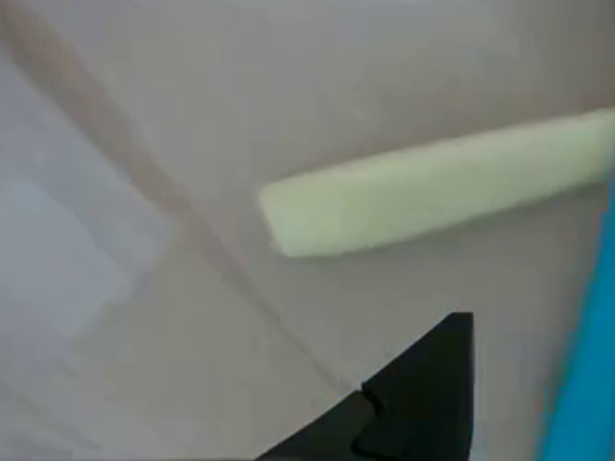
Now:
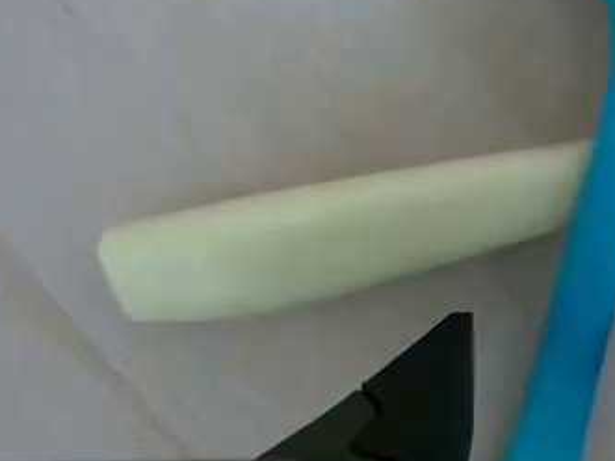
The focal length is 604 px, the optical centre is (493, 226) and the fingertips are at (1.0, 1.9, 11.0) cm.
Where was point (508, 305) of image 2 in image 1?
[575, 240]
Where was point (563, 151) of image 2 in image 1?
[610, 115]
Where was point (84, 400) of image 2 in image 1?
[244, 325]
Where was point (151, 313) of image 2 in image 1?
[301, 249]
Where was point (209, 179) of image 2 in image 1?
[336, 142]
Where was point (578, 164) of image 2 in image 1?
out of view
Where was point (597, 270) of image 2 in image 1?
out of view
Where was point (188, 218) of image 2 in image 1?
[326, 170]
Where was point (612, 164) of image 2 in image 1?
out of view
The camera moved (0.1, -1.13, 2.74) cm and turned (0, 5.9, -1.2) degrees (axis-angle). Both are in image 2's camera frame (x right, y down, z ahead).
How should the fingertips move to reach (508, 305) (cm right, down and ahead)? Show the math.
In image 1: (575, 240)
Lens distortion: small
Without the rotation = (575, 240) rotated by (0, -5.9, 1.2) degrees = (512, 241)
Parallax in y = 241 − 305 = -64 px
Pixels from centre = 241 − 226 = 15 px
Depth = (focal length × move down − pixels from centre × move ahead) / parallax = (604 × (-1.13) − 15 × 2.74) / (-64) = (-682.52 − 41.1) / (-64) = -723.62 / (-64) = 11.3 cm
Right of the camera = (x − centre x) × depth / focal length = (508 − 493) × 11.3 / 604 = 0.3 cm
Down from the camera = (y − centre y) × depth / focal length = (305 − 226) × 11.3 / 604 = 1.5 cm
From the fingertips = (right, down, depth) − fingertips = (0.3, 1.5, 11.3) − (1.0, 1.9, 11.0) = (-0.7, -0.4, 0.3) cm
Between the fingers? yes
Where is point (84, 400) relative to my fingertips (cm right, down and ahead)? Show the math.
In image 1: (244, 325)
Lens distortion: small
Without the rotation = (244, 325) rotated by (0, -5.9, 1.2) degrees = (166, 324)
Parallax in x = 166 − 84 = 82 px
Pixels from centre = 166 − 493 = -327 px
Depth = (focal length × move right − pixels from centre × move ahead) / parallax = (604 × 0.1 − (-327) × 2.74) / 82 = (60.4 − (-895.98)) / 82 = 956.38 / 82 = 11.7 cm
Right of the camera = (x − centre x) × depth / focal length = (84 − 493) × 11.7 / 604 = -7.9 cm
Down from the camera = (y − centre y) × depth / focal length = (400 − 226) × 11.7 / 604 = 3.4 cm
From the fingertips = (right, down, depth) − fingertips = (-7.9, 3.4, 11.7) − (1.0, 1.9, 11.0) = (-8.9, 1.5, 0.7) cm
Between the fingers? no
